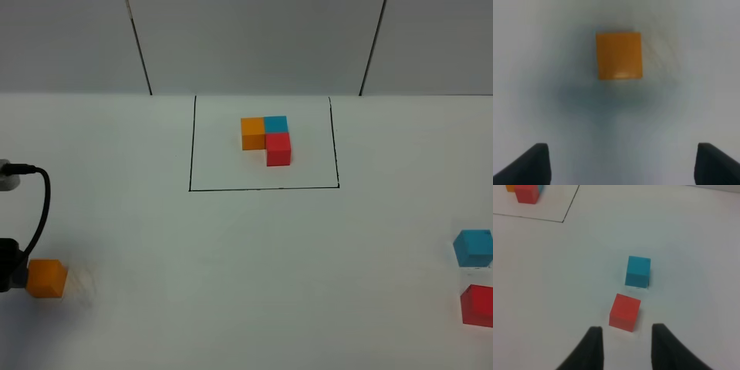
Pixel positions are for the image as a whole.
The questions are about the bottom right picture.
Along the tool axis, the red cube @ column 625, row 312 sits beyond the tool tip by 21.4 cm.
Relative to the gripper, the cyan-blue cube @ column 637, row 271 is on the right.
The side offset from the fingertips to the red cube @ column 625, row 312 works out to 1.6 cm to the right.
